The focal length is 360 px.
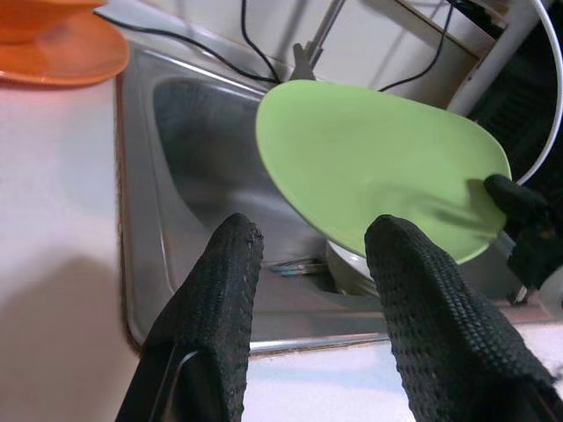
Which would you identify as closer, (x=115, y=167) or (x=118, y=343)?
(x=118, y=343)

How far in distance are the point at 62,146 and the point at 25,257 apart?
0.101 metres

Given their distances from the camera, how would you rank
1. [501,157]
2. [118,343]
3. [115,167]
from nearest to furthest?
[118,343]
[115,167]
[501,157]

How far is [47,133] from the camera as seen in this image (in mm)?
220

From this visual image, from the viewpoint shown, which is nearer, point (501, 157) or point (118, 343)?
point (118, 343)

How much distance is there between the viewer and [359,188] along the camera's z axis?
26.5 centimetres

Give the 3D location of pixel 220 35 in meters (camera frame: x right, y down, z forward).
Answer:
(-0.097, -0.273, 0.528)

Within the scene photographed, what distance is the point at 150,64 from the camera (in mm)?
403

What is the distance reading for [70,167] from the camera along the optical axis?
204 mm

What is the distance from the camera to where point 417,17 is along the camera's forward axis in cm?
61.3

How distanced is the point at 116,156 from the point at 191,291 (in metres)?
0.200

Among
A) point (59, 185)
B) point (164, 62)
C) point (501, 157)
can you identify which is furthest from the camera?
point (164, 62)

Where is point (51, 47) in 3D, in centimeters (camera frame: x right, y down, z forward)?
(-20.4, -14.8, 30.5)

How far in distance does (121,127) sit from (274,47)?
379 mm

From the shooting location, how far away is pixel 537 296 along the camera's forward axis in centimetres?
24.9

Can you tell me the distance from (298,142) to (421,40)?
52.6 centimetres

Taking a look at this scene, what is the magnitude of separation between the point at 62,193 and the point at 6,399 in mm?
105

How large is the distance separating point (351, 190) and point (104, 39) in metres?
0.300

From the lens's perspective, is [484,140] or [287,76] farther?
[287,76]

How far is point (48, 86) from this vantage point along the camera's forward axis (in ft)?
0.872

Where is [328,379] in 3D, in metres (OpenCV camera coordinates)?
(0.021, 0.079, 0.170)

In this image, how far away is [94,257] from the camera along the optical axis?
15.9 cm

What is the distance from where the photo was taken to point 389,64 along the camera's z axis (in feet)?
2.168
